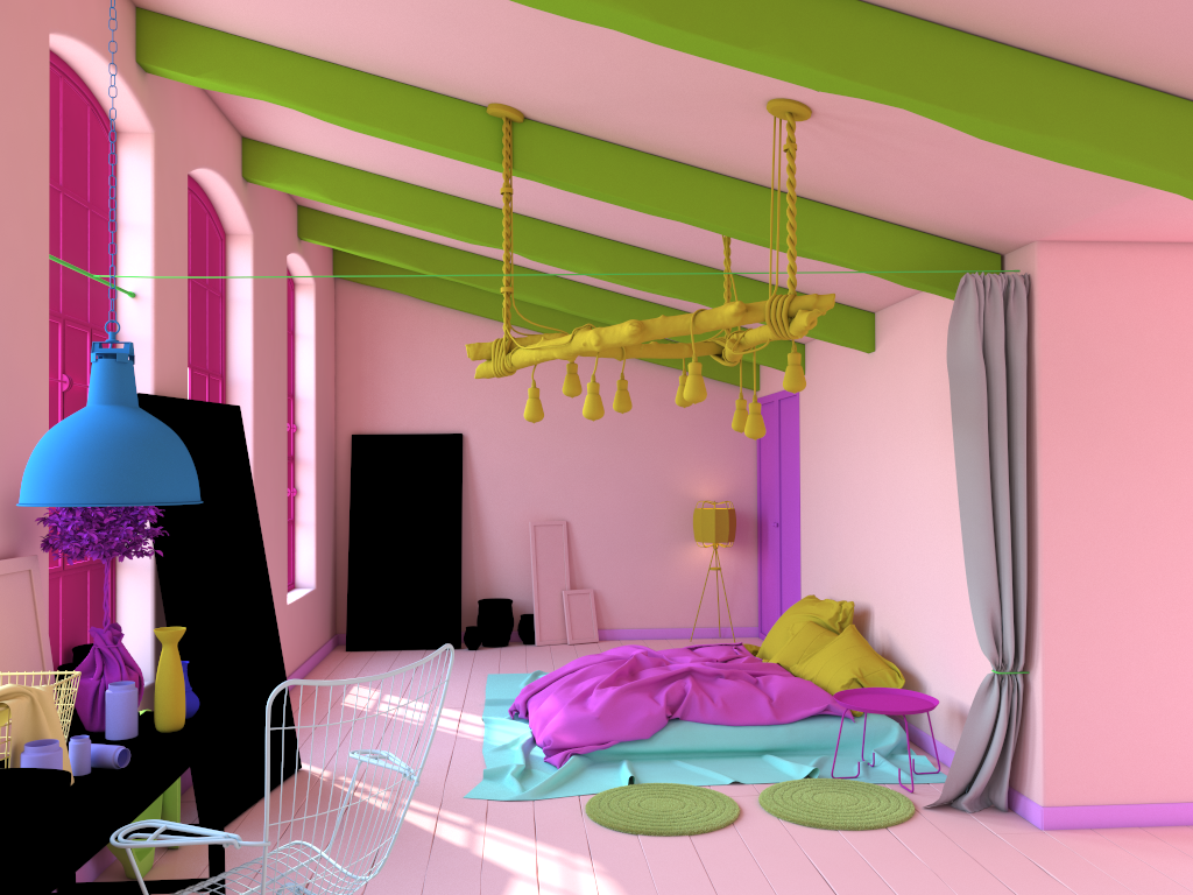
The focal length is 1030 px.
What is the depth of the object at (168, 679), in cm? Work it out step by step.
Edges: (170, 626), (170, 732)
Real size ≈ 40.1 cm
Size in the image = 732 - 626 = 106 px
Distance from the camera = focal length * real size / size in the image = 1030 * 40.1 / 106 = 389.7 cm
